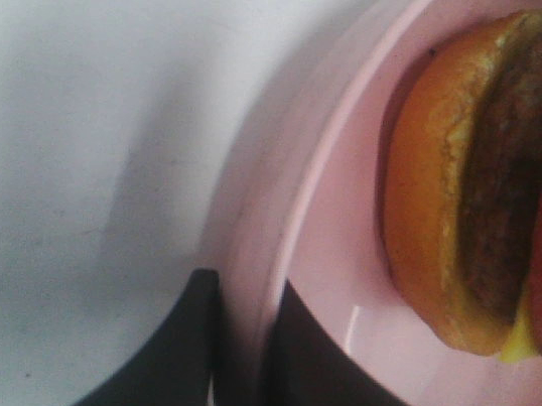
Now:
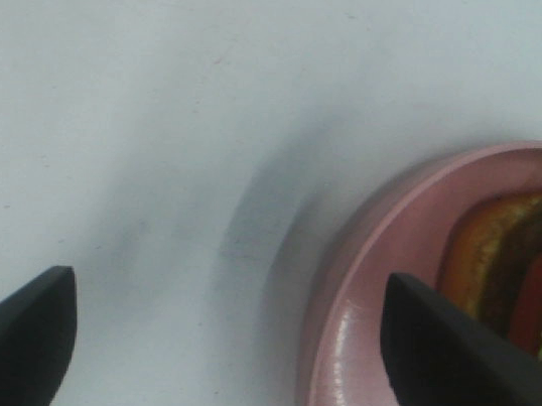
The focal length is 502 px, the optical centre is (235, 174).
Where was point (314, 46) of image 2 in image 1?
out of view
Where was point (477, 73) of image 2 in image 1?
out of view
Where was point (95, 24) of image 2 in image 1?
out of view
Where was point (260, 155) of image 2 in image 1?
[51, 54]
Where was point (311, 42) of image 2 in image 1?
out of view
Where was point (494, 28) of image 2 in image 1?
out of view
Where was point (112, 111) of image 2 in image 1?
out of view
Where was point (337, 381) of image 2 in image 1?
hidden
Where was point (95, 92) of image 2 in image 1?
out of view
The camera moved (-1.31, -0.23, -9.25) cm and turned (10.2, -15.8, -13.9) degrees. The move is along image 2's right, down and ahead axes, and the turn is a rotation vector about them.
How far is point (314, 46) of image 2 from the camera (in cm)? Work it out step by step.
In image 1: out of view, so can't triangulate
Depth ~ 20.9 cm
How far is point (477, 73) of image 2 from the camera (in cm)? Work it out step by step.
In image 1: out of view, so can't triangulate
Depth ~ 23.3 cm
